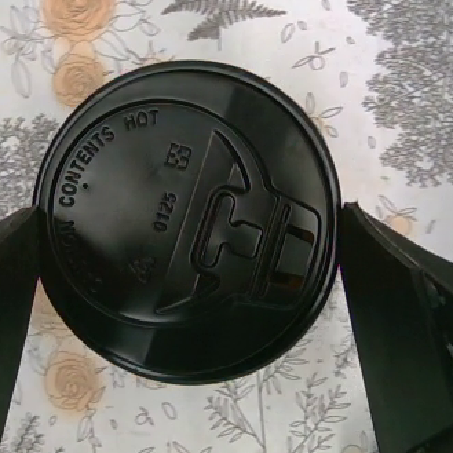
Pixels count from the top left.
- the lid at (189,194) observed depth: 14 cm
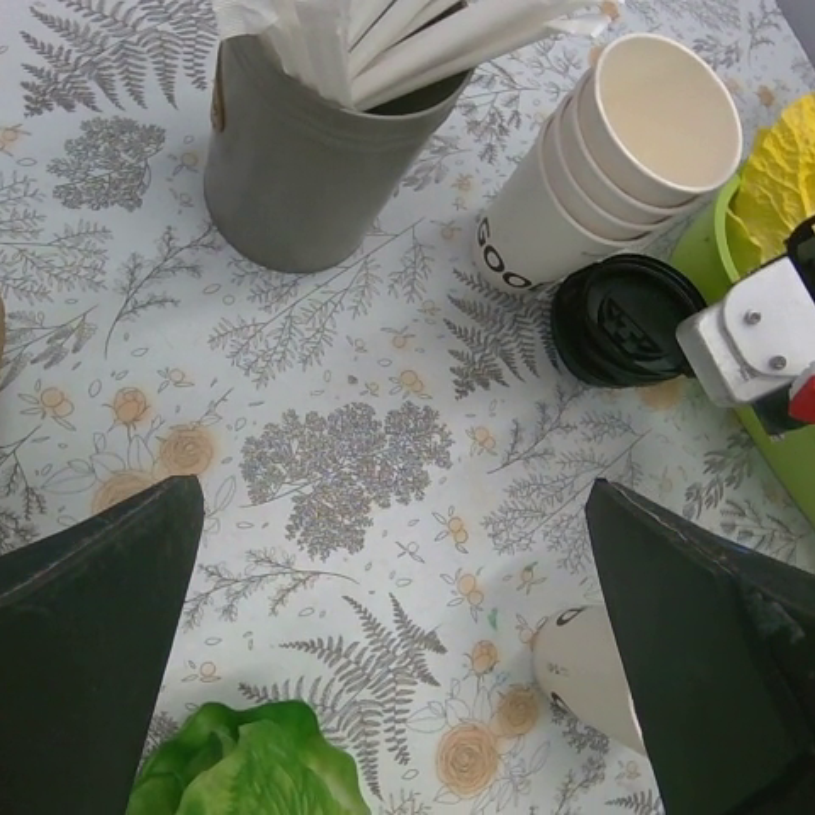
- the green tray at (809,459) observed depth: 46 cm
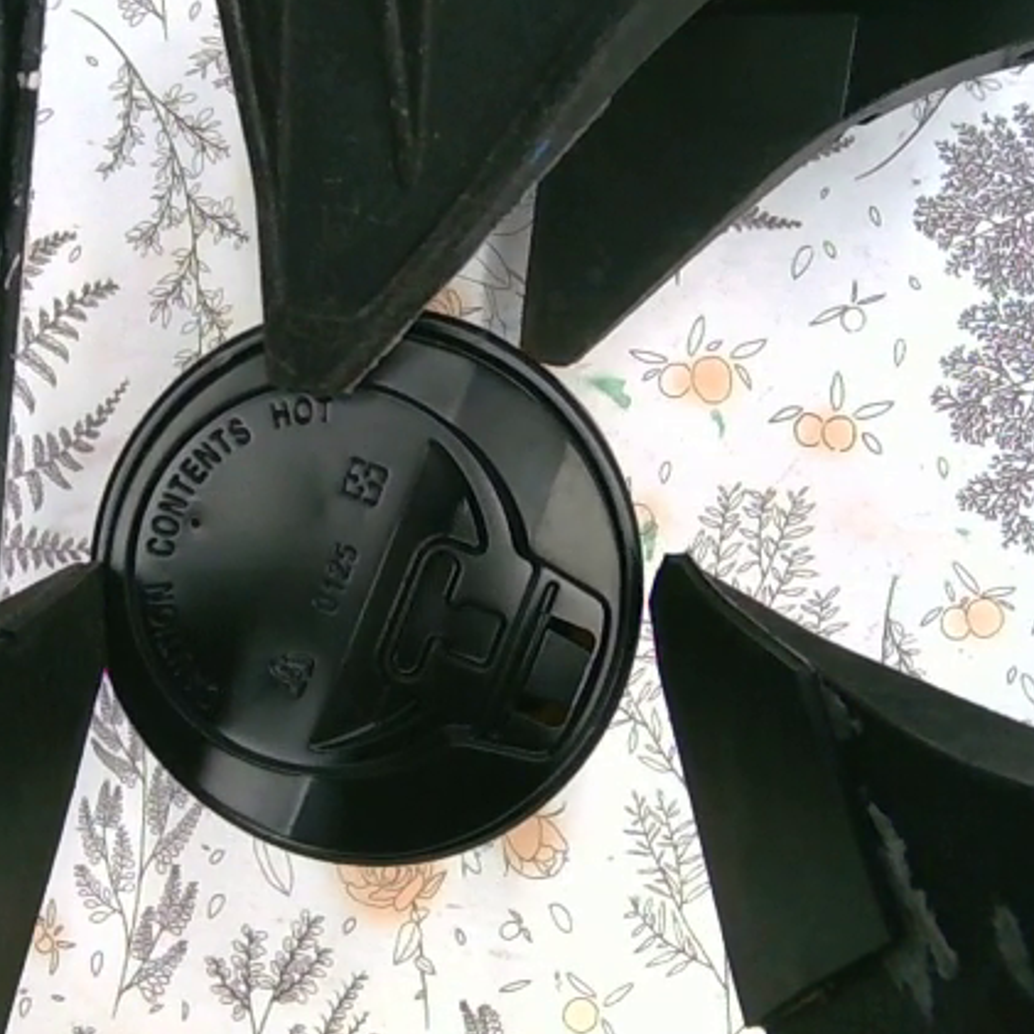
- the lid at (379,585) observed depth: 14 cm
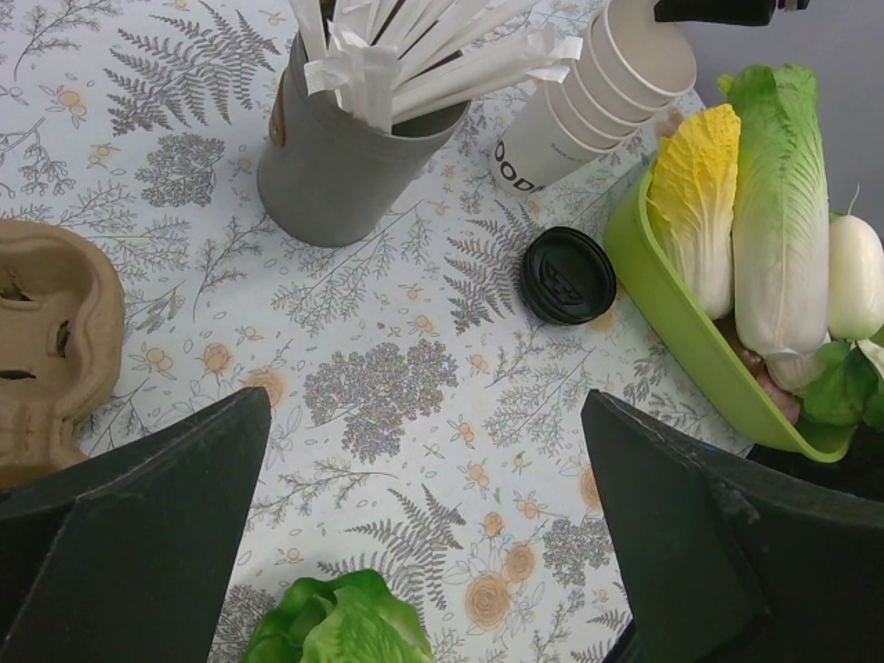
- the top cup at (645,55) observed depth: 41 cm
